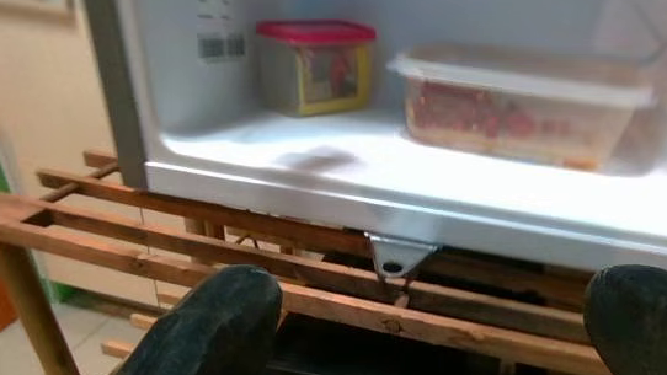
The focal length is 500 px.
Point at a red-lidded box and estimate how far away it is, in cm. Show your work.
Location: (314, 63)
Endpoints: (259, 68), (374, 68)
Span in pixels = 374 − 259 = 115 px
Real span ≈ 9.9 cm
Depth = focal length × real span ÷ span in pixels = 500 × 9.9 ÷ 115 = 43.0 cm
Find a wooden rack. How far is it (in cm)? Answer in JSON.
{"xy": [371, 316], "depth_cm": 27.3}
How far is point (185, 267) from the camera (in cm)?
29.9
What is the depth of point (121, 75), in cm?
31.9
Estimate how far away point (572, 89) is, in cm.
33.1
